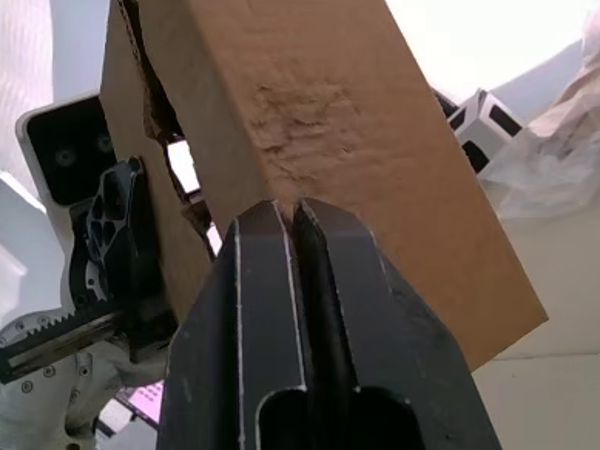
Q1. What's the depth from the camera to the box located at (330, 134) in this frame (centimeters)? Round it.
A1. 12 cm

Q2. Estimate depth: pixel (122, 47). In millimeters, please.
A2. 150 mm

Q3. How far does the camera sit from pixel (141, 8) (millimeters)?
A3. 129 mm

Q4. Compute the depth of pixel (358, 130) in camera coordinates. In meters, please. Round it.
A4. 0.13 m

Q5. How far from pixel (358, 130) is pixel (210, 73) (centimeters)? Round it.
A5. 4 cm

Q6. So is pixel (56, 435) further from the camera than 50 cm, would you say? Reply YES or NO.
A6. NO

